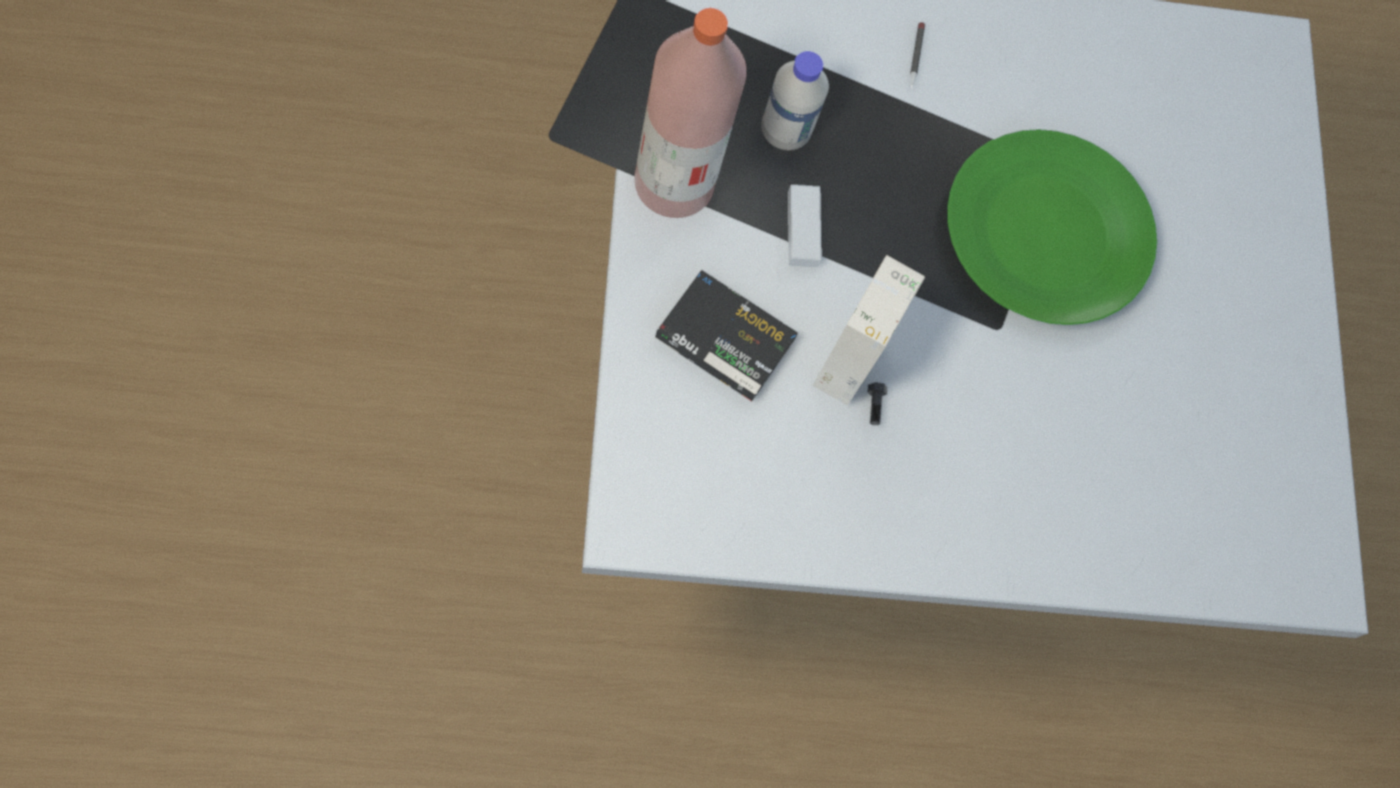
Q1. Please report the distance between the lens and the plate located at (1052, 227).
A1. 170 cm

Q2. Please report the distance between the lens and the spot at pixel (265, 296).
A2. 251 cm

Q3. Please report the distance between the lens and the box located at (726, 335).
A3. 159 cm

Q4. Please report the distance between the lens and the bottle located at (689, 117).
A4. 145 cm

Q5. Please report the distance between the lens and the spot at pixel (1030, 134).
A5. 172 cm

